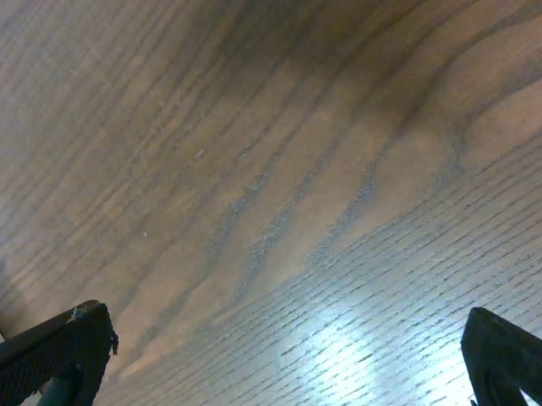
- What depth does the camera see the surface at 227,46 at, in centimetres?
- About 16.6 centimetres.
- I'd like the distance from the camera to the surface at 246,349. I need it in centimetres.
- About 19.4 centimetres.
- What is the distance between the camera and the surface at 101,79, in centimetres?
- About 18.7 centimetres.
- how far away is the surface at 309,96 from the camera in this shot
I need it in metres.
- About 0.160 metres.
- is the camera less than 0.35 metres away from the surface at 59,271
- Yes.
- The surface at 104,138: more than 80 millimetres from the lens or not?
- Yes.
